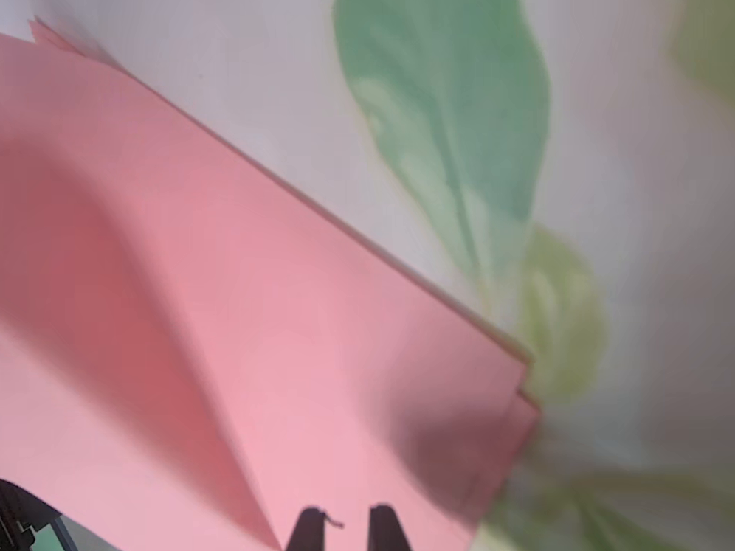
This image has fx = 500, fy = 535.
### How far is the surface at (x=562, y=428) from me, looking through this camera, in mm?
74

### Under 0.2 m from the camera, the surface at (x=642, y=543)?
yes

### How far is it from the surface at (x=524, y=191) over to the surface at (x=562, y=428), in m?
0.033

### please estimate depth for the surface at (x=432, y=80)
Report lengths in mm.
65

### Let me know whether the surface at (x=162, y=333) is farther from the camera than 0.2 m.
no

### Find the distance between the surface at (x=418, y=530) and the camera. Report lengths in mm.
107

